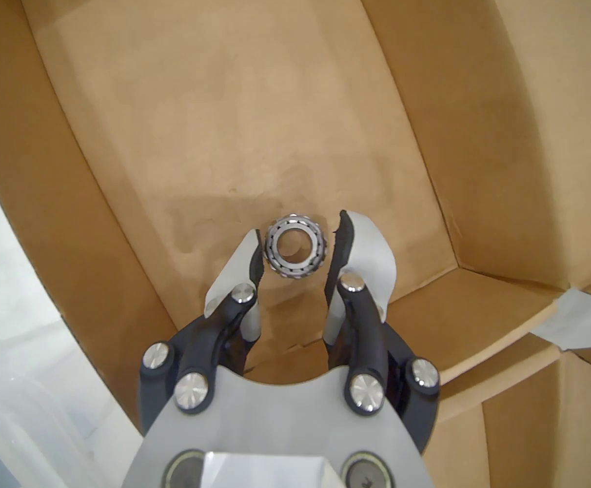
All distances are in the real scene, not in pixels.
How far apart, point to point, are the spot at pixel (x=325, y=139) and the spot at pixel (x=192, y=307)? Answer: In the real scene, the spot at pixel (x=325, y=139) and the spot at pixel (x=192, y=307) are separated by 13.9 centimeters, point to point.
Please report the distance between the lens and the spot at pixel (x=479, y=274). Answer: The camera's distance to the spot at pixel (x=479, y=274) comes out to 14.8 centimeters.
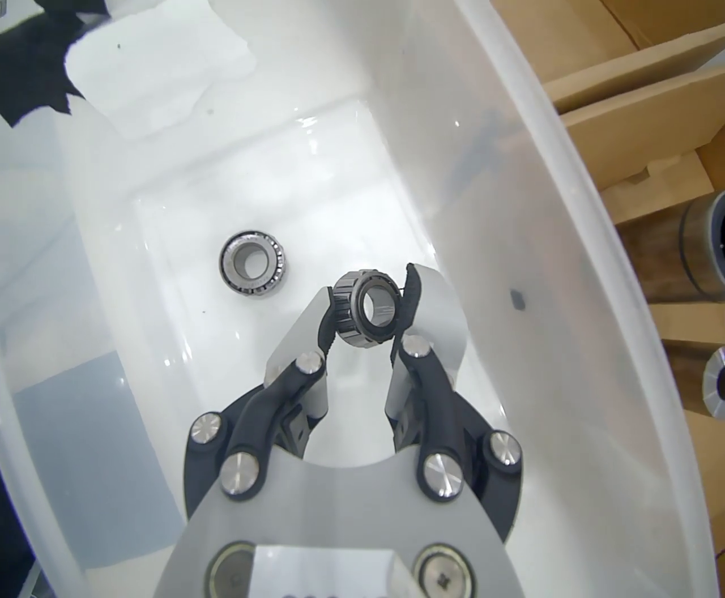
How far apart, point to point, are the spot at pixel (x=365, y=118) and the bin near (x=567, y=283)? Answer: In the real scene, the spot at pixel (x=365, y=118) and the bin near (x=567, y=283) are separated by 15.4 centimeters, point to point.
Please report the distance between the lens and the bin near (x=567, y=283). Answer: The camera's distance to the bin near (x=567, y=283) comes out to 8.3 centimeters.
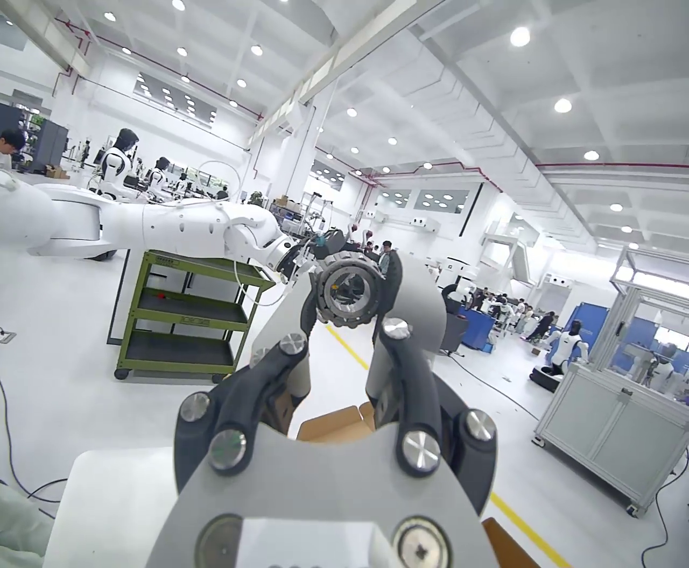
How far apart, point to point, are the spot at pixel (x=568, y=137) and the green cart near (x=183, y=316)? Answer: In the real scene, the spot at pixel (x=568, y=137) and the green cart near (x=183, y=316) are separated by 619.5 centimeters, point to point.
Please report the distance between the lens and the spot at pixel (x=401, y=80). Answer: The camera's distance to the spot at pixel (x=401, y=80) comes out to 395.9 centimeters.
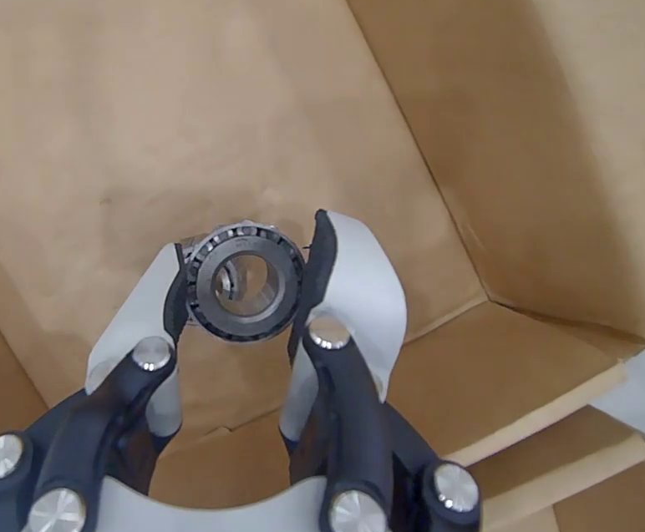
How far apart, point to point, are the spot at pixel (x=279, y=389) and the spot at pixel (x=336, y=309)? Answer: In the real scene, the spot at pixel (x=279, y=389) and the spot at pixel (x=336, y=309) are separated by 9.4 centimeters, point to point.
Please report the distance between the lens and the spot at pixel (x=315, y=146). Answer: The camera's distance to the spot at pixel (x=315, y=146) comes out to 16.2 centimeters.
